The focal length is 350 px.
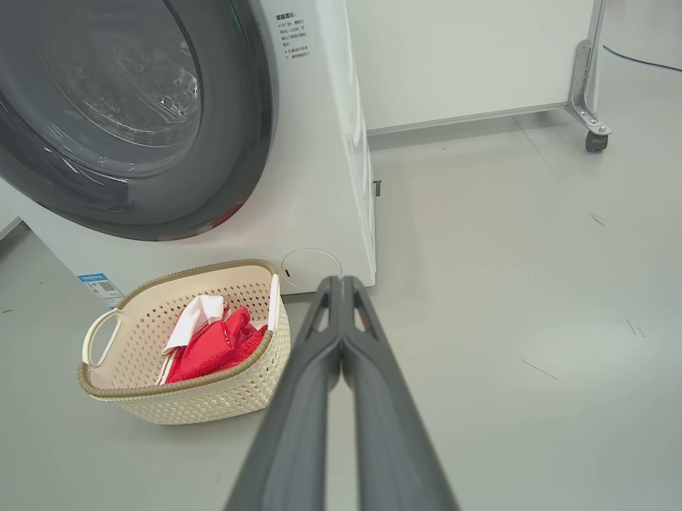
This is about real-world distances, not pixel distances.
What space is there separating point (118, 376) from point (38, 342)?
43.9 cm

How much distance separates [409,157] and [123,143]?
79.8 cm

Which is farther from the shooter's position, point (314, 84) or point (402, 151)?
point (402, 151)

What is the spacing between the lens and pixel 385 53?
94.6 centimetres

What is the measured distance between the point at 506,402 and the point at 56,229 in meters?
0.775

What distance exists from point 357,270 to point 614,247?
1.594ft

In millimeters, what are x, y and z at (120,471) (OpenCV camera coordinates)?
(-335, 327, 486)

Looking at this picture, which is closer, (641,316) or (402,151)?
(641,316)

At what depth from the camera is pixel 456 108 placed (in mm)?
1028

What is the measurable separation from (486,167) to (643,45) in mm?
1134

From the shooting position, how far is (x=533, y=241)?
2.349ft

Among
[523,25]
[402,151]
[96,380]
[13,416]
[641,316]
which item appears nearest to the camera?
[96,380]

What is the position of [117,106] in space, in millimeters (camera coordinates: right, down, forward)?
(-321, -215, 499)

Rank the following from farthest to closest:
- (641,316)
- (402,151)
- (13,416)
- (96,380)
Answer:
(402,151), (13,416), (641,316), (96,380)

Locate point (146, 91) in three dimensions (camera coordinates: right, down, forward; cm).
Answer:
(-26.7, -22.6, 48.1)

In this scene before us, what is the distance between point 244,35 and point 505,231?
0.617m

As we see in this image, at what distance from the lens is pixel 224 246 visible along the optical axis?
597 mm

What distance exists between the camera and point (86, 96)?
0.492 m

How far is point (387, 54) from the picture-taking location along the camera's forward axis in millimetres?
945

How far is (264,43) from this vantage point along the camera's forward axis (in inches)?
14.80

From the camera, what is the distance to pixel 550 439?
0.426 m

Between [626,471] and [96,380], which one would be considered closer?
[626,471]

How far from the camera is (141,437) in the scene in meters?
0.527
